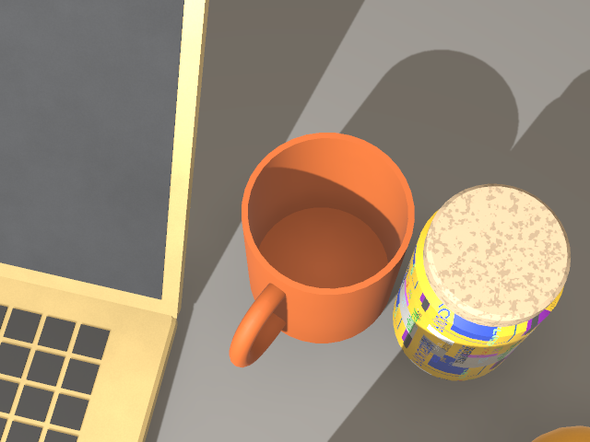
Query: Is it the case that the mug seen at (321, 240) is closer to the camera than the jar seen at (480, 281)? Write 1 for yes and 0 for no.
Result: 0
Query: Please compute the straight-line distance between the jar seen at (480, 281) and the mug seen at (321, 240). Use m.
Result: about 0.152 metres
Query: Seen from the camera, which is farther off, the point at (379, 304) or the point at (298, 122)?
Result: the point at (298, 122)
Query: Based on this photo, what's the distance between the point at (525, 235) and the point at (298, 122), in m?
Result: about 0.197 metres
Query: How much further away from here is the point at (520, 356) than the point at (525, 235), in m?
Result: about 0.112 metres
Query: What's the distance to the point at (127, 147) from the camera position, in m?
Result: about 0.481 metres
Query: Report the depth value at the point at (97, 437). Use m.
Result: about 0.516 metres
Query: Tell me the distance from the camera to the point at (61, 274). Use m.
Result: about 0.536 metres
